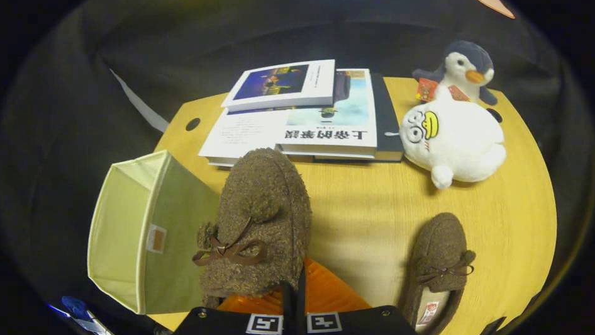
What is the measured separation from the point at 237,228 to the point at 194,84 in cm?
72.1

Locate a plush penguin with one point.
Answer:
[463, 72]

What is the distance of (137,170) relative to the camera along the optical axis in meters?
0.296

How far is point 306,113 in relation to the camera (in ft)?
1.158

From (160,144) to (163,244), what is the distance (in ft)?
1.677

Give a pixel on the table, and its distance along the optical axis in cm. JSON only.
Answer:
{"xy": [364, 215], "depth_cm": 30.1}

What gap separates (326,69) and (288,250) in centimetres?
39.8

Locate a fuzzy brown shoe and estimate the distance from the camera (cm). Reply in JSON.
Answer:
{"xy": [258, 227], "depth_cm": 11.7}

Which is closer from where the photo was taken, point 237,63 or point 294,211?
point 294,211

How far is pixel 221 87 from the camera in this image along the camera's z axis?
0.628 meters

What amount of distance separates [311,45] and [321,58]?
5.4 cm

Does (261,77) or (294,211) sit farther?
(261,77)

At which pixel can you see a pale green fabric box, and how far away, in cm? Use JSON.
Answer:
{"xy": [144, 239], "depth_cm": 17.5}

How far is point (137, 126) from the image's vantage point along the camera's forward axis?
0.699m

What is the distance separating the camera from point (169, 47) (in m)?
0.451

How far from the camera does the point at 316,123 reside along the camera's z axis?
33.4cm

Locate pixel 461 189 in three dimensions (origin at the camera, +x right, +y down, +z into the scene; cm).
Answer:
(29.5, 4.2, 27.2)

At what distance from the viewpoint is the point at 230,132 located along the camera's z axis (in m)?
0.378

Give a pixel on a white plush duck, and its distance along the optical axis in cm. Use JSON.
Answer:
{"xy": [453, 138], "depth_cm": 22.7}

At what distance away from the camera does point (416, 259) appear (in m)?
0.207

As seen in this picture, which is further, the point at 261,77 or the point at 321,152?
the point at 261,77

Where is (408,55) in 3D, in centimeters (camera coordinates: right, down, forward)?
(31.4, -36.8, 42.0)
